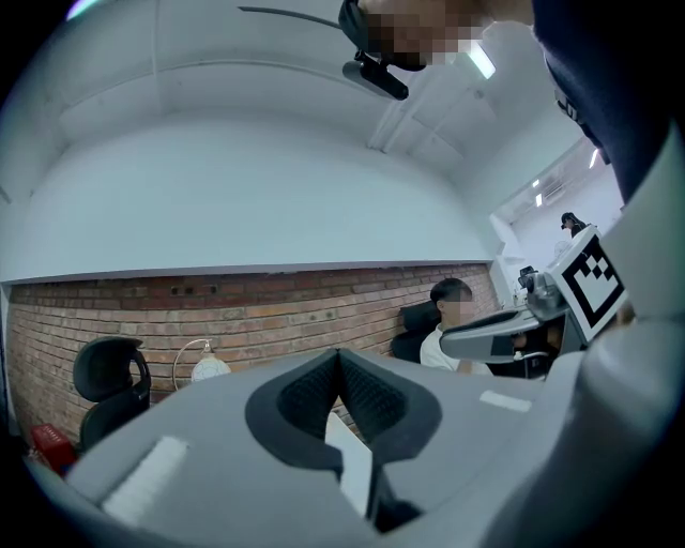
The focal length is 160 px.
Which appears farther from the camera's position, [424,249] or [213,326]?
[424,249]

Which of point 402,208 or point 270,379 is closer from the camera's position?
point 270,379

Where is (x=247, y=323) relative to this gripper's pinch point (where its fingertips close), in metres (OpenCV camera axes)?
(-0.408, 0.172, 0.527)

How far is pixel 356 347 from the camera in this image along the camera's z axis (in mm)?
786

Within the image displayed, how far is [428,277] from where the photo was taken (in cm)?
121.8

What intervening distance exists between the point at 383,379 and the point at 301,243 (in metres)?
0.709

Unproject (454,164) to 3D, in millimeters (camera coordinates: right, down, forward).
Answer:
(2031, -1915, 2195)

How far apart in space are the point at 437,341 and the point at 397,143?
2411 millimetres

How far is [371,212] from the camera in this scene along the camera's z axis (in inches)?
39.98

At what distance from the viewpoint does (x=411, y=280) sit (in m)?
1.118

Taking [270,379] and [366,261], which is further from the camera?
[366,261]

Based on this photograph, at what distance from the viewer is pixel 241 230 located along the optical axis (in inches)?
24.97

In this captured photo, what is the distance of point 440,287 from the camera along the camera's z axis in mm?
758

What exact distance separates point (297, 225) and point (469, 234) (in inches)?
81.03

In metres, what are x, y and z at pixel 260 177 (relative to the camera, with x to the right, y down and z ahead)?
(-0.440, -0.533, 0.778)

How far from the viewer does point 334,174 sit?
102.6 centimetres

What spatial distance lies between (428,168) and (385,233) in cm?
197.9

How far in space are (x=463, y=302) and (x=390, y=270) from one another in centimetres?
50.3

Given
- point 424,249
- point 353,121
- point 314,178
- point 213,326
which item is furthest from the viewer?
point 353,121

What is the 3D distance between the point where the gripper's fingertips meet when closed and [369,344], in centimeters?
79.8

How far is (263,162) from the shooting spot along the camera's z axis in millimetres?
829

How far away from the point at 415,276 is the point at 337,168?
994 mm

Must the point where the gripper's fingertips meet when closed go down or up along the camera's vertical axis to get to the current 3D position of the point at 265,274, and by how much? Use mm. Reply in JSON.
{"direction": "up", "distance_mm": 43}

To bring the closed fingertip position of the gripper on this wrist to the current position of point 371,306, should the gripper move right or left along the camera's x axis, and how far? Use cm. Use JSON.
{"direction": "right", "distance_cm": 17.9}

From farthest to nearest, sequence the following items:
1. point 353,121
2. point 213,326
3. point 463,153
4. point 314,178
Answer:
point 463,153, point 353,121, point 314,178, point 213,326

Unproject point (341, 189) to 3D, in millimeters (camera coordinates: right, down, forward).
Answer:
(17, -536, 985)

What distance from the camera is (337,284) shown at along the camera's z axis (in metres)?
0.878
